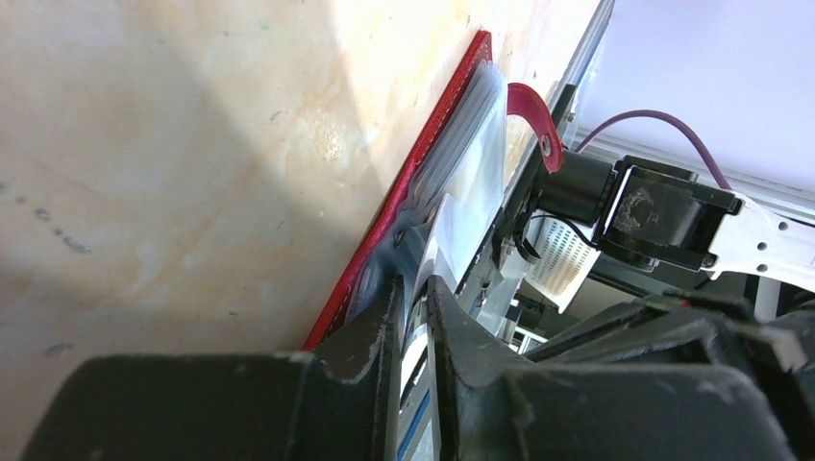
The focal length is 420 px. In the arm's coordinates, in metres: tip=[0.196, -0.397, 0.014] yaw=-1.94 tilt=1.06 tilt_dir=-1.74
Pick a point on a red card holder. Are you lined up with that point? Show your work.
Red card holder: at (525, 103)
Where the gripper would land if lowered straight down: (414, 284)
Gap right in the image ≈ 0.089 m
Gap up in the image ≈ 0.037 m
Image right, in the arm's axes = (cos(yaw), sin(yaw)) = (cos(-1.94), sin(-1.94)) = (-0.361, -0.933)
Image up, in the arm's axes = (-sin(yaw), cos(yaw)) = (0.933, -0.361)
Move = gap right × image right + gap up × image up = 0.089 × (-0.361, -0.933) + 0.037 × (0.933, -0.361) = (0.002, -0.096) m
New position = tip + move = (0.196, -0.397) + (0.002, -0.096) = (0.198, -0.493) m
Distance to move = √(0.002² + (-0.096)²) = 0.096 m
Lined up (within 0.02 m)? 0.096 ≥ 0.02, so no
